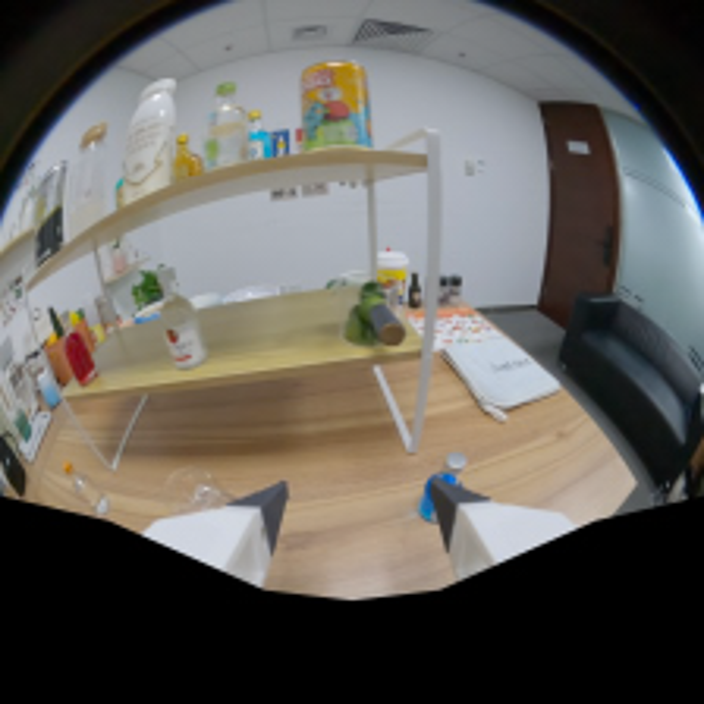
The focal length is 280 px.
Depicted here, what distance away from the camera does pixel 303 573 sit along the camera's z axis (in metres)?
0.20

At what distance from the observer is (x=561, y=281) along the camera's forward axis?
6.975ft

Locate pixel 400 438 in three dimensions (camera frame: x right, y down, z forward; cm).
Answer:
(6.6, 11.6, 36.0)

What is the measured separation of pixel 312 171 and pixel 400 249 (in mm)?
2013

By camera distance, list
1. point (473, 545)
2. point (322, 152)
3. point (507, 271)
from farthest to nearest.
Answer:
1. point (507, 271)
2. point (322, 152)
3. point (473, 545)

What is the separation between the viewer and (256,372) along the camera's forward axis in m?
0.23

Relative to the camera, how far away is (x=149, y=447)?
335mm

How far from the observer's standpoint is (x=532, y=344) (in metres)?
1.98

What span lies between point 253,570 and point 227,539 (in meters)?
0.02

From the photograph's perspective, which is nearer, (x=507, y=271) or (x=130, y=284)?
(x=130, y=284)

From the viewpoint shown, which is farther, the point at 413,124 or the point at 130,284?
the point at 413,124

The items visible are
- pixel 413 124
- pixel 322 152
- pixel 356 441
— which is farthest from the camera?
pixel 413 124

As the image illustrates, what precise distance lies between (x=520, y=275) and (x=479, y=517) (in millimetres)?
2942

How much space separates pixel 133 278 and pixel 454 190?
239.6cm

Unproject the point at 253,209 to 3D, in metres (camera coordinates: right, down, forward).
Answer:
(-0.705, -1.031, 1.666)

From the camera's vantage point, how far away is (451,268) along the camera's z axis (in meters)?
2.19

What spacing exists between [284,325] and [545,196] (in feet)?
9.97

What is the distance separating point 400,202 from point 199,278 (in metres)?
1.64

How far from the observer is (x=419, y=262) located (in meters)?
2.11

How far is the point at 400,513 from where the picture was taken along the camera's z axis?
264mm

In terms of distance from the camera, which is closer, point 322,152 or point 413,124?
point 322,152

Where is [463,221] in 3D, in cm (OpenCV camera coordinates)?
(93.1, -110.8, 197.1)

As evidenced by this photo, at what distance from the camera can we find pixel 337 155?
15.2cm
